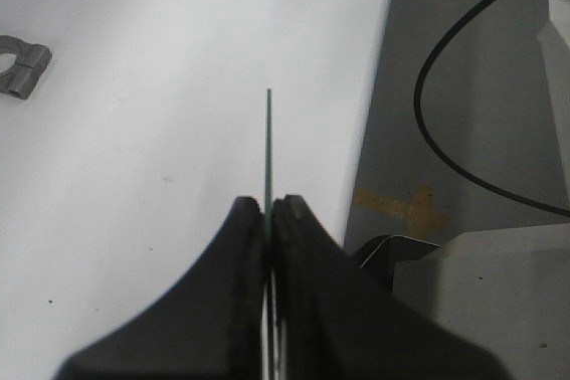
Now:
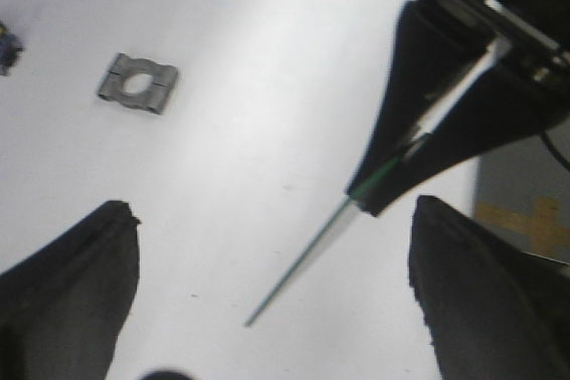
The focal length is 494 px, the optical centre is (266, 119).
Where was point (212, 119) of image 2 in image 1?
[87, 107]
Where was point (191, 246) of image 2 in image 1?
[54, 247]
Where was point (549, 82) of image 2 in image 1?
moved
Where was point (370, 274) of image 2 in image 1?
hidden
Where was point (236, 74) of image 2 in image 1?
[117, 60]
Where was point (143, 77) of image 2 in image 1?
[6, 57]
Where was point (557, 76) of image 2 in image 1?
moved
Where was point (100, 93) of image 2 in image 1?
out of view
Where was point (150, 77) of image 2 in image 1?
[15, 57]
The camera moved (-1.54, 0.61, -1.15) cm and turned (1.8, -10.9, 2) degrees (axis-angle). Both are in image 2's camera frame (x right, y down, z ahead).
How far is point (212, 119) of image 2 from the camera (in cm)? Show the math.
In image 1: (87, 107)
Lens distortion: small
With the camera's turn undone = (87, 107) rotated by (-1.8, 10.9, -2) degrees = (188, 127)
Shift in x = 188 - 212 = -24 px
Pixels from centre = 188 - 266 = -78 px
Depth = (focal length · move right - pixels from centre · move ahead) / shift = (494 · (-1.54) - (-78) · (-1.15)) / (-24) = (-760.76 - 89.7) / (-24) = -850.46 / (-24) = 35.4 cm
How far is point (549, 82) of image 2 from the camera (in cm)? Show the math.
In image 1: it moved, so can't triangulate
Depth ≈ 13.3 cm
